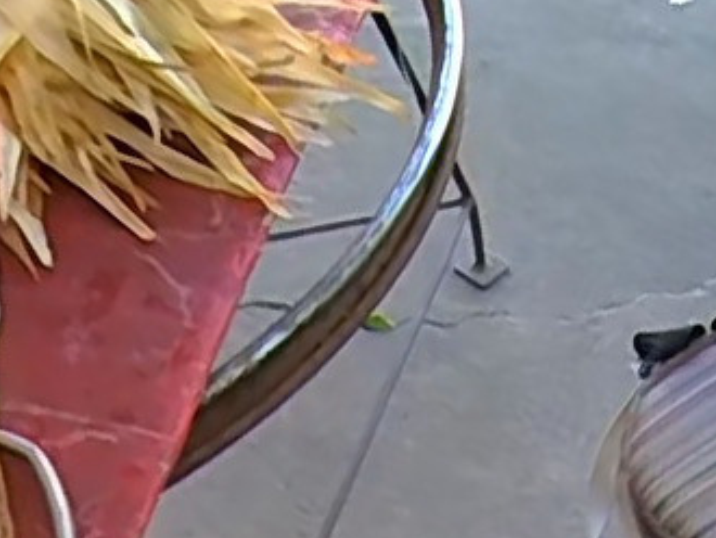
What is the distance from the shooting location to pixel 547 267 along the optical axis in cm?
116.4

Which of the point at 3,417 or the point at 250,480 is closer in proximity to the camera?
the point at 3,417

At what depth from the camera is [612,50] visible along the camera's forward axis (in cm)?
139.2

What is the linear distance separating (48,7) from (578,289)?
2.226 ft

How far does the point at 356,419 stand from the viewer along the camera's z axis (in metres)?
1.042

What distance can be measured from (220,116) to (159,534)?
0.515 metres

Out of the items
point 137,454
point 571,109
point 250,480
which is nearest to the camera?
point 137,454

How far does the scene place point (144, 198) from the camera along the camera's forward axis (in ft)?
1.762

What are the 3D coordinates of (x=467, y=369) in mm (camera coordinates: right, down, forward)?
(98, 90, 1085)

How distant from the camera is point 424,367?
108.5 cm

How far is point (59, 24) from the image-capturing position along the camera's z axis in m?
0.563

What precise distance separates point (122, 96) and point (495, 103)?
790mm

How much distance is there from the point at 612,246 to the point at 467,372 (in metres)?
0.207

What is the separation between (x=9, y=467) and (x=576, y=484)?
60.6 cm

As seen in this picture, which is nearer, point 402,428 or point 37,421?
point 37,421

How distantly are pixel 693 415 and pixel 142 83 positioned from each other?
1.458 ft

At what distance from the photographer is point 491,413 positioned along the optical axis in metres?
1.041

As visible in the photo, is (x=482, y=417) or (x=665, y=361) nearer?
(x=665, y=361)

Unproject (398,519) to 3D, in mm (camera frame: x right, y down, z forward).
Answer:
(32, 201, 973)

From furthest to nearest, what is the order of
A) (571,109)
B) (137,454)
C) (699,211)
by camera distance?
(571,109)
(699,211)
(137,454)

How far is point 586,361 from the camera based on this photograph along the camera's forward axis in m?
1.054

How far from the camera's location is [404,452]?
1.013 metres

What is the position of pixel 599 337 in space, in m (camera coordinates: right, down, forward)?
(0.216, 0.061, 1.073)
